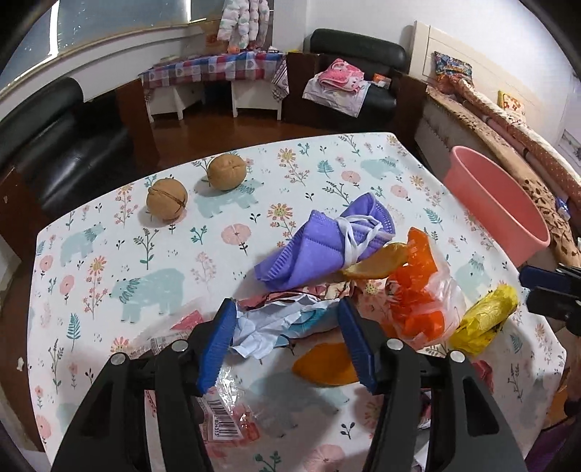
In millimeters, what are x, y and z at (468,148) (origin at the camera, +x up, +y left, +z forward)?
(173, -317, 271)

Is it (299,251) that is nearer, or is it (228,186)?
(299,251)

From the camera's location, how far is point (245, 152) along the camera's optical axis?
22.9 cm

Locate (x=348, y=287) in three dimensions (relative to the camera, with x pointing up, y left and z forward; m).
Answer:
(-0.025, -0.037, 0.134)

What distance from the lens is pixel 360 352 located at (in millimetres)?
77

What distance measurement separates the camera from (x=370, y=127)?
1264mm

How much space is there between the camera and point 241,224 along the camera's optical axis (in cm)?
17.7

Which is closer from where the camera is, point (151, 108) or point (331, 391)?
point (331, 391)

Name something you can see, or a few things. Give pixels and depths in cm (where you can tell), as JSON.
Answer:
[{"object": "yellow wrapper", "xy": [487, 320]}, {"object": "floral tablecloth", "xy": [109, 261], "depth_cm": 14.5}, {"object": "barcode", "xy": [225, 428], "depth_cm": 8.4}, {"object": "purple face mask", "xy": [323, 243], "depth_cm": 12.5}]

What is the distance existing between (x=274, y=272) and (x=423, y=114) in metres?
1.56

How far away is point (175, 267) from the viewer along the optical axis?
5.88 inches

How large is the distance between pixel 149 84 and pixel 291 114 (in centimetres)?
125.8

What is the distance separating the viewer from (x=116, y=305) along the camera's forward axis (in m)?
0.12

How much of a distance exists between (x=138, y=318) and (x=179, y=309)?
0.03 metres

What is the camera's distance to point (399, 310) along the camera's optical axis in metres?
0.10

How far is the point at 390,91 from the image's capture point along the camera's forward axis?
3.789ft

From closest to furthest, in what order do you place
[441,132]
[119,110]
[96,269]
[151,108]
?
[96,269] < [119,110] < [441,132] < [151,108]

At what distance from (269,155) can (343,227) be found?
0.15 metres
